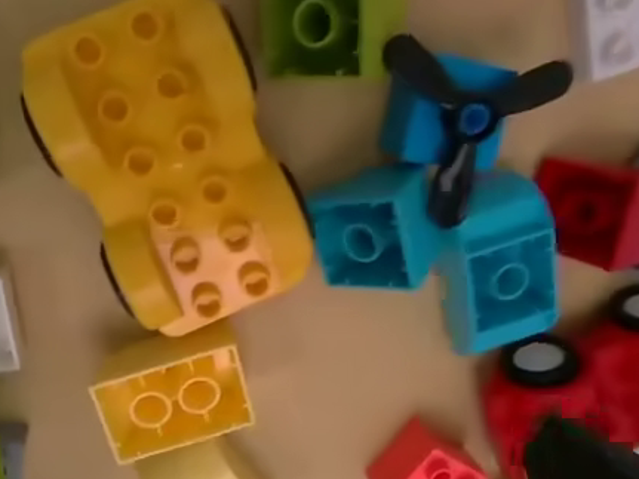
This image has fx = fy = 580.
Should someone behind the camera, looking the same way, grab the black propeller with their left or right hand to avoid reaching across their body? Return JSON.
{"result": "right"}
If this photo were flipped upside down, would the black propeller appear above the orange-yellow brick at x=174, y=396? Return JSON.
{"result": "no"}
Shifting my gaze from the orange-yellow brick at x=174, y=396 to the black propeller in this shot, do my eyes move left or right? Return JSON.
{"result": "right"}
If the camera turned away from the orange-yellow brick at x=174, y=396 by mistake, from which edge of the view would the orange-yellow brick at x=174, y=396 leave, right or left? Return JSON.
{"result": "left"}
